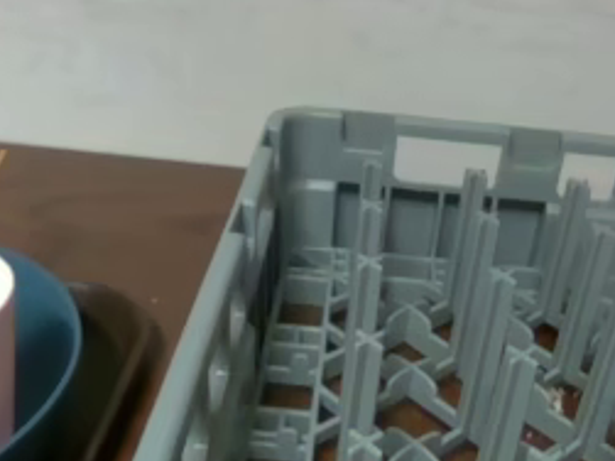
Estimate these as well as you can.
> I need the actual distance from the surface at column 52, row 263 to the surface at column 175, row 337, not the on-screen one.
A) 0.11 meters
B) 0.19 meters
A)
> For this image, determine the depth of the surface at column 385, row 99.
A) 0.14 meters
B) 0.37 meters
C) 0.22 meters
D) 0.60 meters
D)
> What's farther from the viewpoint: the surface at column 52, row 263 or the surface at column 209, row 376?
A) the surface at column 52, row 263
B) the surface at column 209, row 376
A)
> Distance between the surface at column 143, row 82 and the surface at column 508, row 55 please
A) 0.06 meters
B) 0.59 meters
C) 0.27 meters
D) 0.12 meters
C)
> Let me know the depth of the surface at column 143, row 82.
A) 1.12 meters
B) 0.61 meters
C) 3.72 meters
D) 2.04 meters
B)
